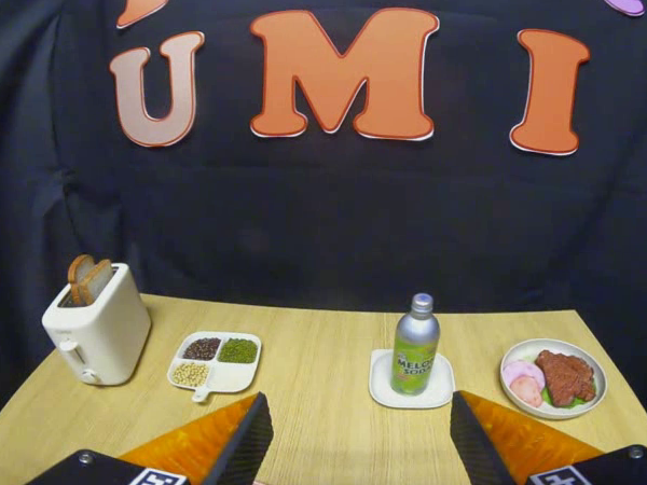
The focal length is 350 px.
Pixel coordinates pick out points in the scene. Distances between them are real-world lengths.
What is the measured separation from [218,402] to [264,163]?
1.724ft

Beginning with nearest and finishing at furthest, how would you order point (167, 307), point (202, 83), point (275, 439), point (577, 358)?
point (275, 439) < point (577, 358) < point (202, 83) < point (167, 307)

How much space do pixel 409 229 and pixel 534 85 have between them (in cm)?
43.1

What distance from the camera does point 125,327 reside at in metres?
0.536

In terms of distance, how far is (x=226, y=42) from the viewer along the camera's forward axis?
1.973 ft

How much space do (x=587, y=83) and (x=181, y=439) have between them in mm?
828

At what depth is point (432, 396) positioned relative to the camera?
1.520ft

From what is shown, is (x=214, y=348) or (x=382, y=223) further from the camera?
(x=382, y=223)

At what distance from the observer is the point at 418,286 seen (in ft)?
2.511

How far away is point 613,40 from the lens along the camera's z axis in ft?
1.380

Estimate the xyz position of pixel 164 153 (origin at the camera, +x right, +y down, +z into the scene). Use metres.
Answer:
(-0.378, -0.241, 0.751)

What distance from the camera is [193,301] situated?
2.498ft

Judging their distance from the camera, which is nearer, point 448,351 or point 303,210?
point 448,351

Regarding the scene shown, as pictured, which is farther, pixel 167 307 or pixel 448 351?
pixel 167 307

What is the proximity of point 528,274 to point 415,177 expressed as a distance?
14.42 inches

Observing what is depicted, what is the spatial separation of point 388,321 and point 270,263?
31.6 cm

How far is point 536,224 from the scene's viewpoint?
2.137ft

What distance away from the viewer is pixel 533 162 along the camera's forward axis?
597 millimetres

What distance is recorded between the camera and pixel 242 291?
87.4 cm

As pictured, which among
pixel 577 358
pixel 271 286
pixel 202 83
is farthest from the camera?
pixel 271 286

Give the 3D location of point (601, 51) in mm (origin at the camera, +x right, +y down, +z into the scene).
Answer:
(548, -472, 445)

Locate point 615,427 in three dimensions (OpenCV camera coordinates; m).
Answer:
(0.429, 0.318, 0.317)

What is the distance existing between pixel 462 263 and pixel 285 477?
1.940 ft
